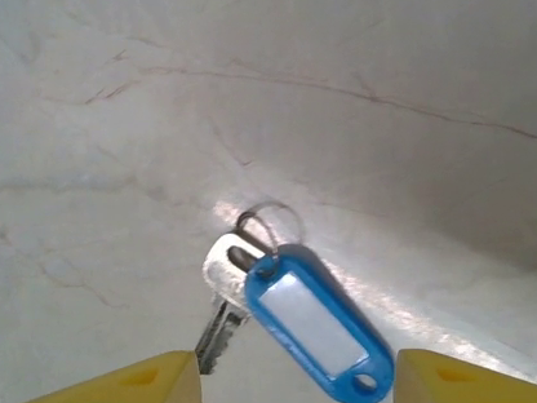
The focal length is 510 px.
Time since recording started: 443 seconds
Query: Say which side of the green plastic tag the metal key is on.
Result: Left, but the tag is blue.
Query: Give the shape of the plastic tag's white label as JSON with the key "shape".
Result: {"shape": "rectangle"}
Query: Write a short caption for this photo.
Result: Key with a blue tag on a veined surface
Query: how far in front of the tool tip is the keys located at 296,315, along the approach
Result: Approx. 1.6 inches.
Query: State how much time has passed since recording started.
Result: 443 seconds
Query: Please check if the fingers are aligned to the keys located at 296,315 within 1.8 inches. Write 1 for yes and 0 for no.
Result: 1
